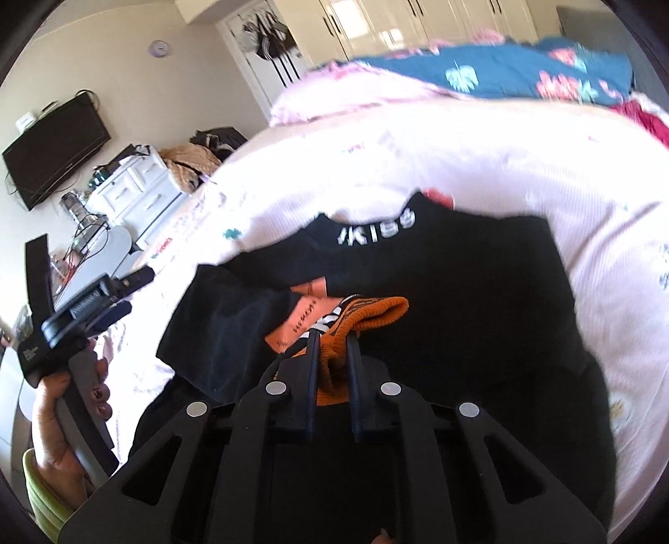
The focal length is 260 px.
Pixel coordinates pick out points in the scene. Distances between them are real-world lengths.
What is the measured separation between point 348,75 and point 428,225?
1.004m

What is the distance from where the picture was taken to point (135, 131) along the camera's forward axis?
52.43 inches

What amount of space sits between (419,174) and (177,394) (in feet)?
1.415

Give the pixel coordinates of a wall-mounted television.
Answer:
(54, 147)

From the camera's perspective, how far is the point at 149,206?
49.10 inches

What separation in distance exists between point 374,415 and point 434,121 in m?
0.599

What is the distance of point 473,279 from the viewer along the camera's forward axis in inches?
7.73

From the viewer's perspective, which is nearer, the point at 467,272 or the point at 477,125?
the point at 467,272

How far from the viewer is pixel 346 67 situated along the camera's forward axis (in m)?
0.888

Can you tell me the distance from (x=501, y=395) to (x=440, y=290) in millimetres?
103

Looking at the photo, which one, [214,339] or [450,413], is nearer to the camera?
[450,413]

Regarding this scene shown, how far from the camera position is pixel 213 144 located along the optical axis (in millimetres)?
1807

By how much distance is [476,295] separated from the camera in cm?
18.6

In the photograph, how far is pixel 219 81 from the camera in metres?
2.116

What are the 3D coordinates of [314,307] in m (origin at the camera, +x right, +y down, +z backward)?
(-0.017, 0.029, -0.234)

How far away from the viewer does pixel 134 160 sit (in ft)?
3.623

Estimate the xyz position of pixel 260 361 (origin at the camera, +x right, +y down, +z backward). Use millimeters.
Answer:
(-63, 76, -211)
